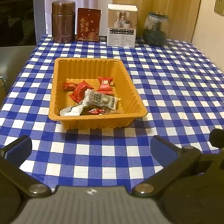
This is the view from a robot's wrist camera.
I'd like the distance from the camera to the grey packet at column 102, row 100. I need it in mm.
466
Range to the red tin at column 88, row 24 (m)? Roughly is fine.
0.80
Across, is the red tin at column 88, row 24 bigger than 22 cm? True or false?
False.
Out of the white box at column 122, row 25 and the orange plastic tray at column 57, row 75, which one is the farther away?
white box
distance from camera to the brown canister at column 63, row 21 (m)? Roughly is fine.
0.78
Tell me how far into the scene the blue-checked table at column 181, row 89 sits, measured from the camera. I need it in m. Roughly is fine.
0.57
